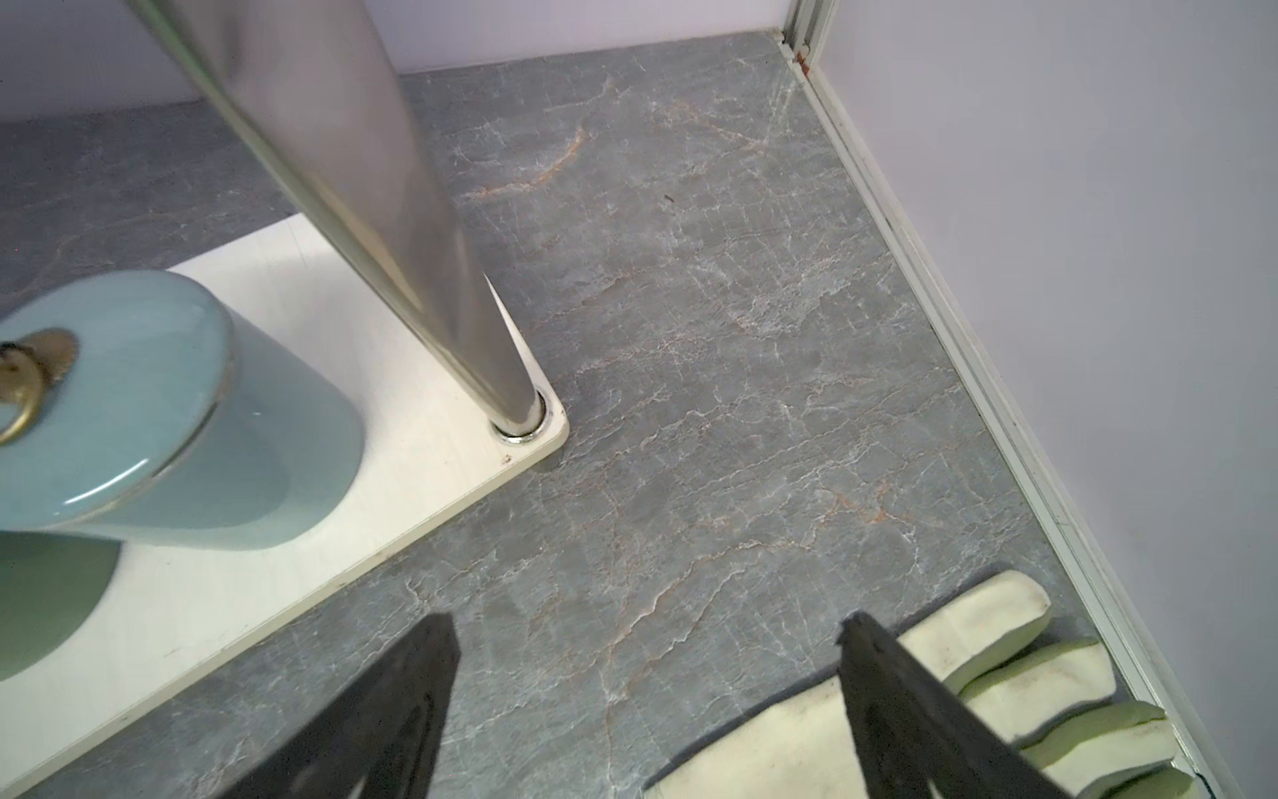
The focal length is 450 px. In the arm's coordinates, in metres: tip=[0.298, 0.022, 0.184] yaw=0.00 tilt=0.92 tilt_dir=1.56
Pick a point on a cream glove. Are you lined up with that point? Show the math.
Cream glove: at (1043, 689)
Where the gripper would land if it went straight down: (637, 633)
Error right in the image ≈ 0.219 m
Error up in the image ≈ -0.022 m
Image right, in the arm's axes = (cos(yaw), sin(yaw)) = (cos(0.00), sin(0.00)) = (1.000, 0.000)
Image up, in the arm's axes = (-sin(yaw), cos(yaw)) = (0.000, 1.000)
Move = error right × image right + error up × image up = 0.219 × (1.000, 0.000) + (-0.022) × (0.000, 1.000) = (0.219, -0.022) m
Target = tip + move = (0.298, 0.022) + (0.219, -0.022) = (0.517, 0.000) m
Distance to move = √(0.219² + (-0.022)²) = 0.220 m
Lined up (within 0.02 m)? 0.220 ≥ 0.02, so no
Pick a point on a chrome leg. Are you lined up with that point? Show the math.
Chrome leg: at (360, 207)
Where the gripper would land if it went straight down: (637, 633)
Error right in the image ≈ -0.063 m
Error up in the image ≈ 0.077 m
Image right, in the arm's axes = (cos(yaw), sin(yaw)) = (cos(0.00), sin(0.00)) = (1.000, 0.000)
Image up, in the arm's axes = (-sin(yaw), cos(yaw)) = (0.000, 1.000)
Move = error right × image right + error up × image up = -0.063 × (1.000, 0.000) + 0.077 × (0.000, 1.000) = (-0.063, 0.077) m
Target = tip + move = (0.298, 0.022) + (-0.063, 0.077) = (0.235, 0.099) m
Distance to move = √((-0.063)² + 0.077²) = 0.099 m
Lined up (within 0.02 m)? 0.099 ≥ 0.02, so no
